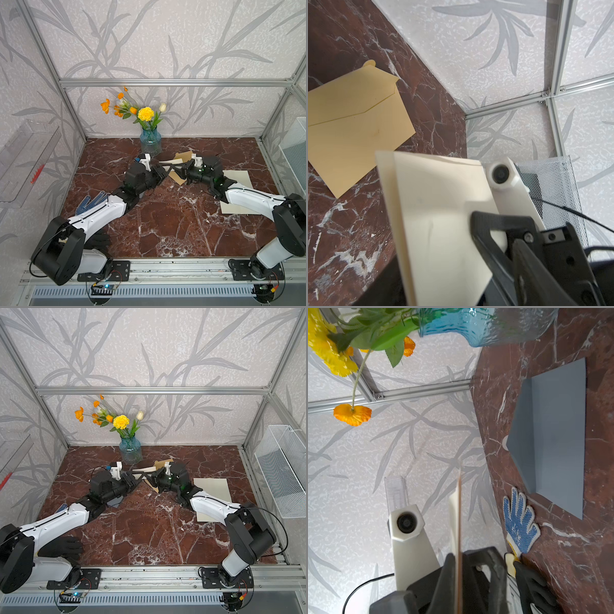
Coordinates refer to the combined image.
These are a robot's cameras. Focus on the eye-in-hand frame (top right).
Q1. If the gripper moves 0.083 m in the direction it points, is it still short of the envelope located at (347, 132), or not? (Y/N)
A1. Y

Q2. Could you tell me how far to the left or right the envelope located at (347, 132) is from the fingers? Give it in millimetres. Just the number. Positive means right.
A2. -178

